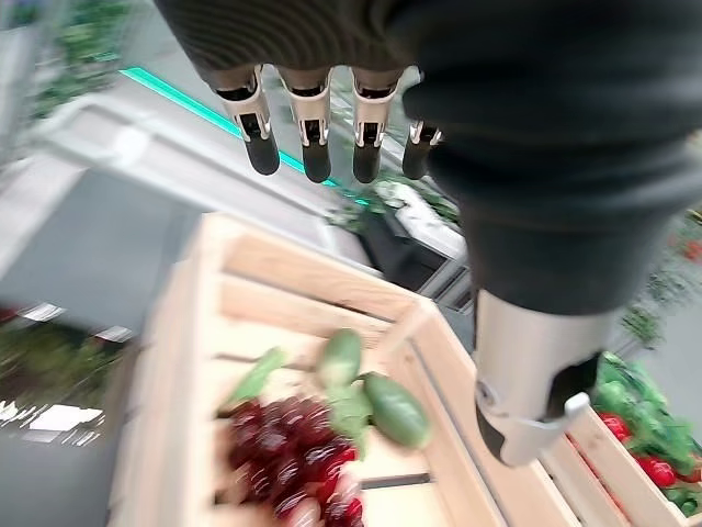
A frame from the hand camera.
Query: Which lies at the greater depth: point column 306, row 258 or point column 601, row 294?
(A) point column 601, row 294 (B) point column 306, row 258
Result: (B) point column 306, row 258
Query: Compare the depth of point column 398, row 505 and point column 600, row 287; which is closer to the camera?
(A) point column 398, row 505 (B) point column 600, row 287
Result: (B) point column 600, row 287
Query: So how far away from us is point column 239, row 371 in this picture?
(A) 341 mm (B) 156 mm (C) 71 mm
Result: (A) 341 mm
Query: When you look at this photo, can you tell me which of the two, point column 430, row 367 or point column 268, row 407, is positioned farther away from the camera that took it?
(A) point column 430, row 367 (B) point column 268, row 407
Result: (A) point column 430, row 367
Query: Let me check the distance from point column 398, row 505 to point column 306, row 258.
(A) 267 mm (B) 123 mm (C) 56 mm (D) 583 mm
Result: (A) 267 mm
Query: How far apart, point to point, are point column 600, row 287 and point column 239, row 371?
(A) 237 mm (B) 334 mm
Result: (B) 334 mm
